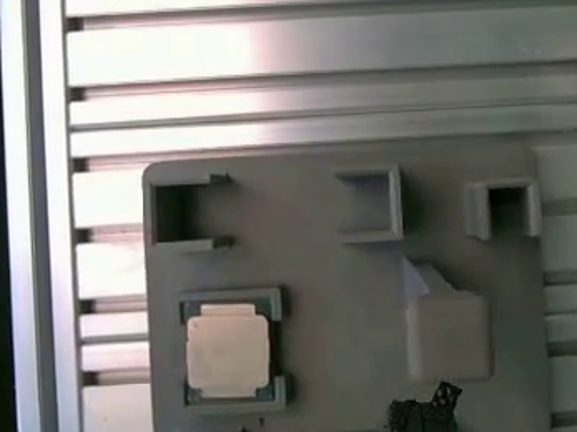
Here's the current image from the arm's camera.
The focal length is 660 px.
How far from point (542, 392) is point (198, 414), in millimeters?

roughly 189 millimeters

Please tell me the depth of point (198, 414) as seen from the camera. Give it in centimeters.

It's roughly 37.5 centimeters from the lens.

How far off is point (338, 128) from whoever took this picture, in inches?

The depth is 14.6 inches.

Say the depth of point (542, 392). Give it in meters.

Maybe 0.356 meters.

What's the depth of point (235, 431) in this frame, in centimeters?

Somewhere near 37.2 centimeters.

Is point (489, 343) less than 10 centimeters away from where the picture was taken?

nope

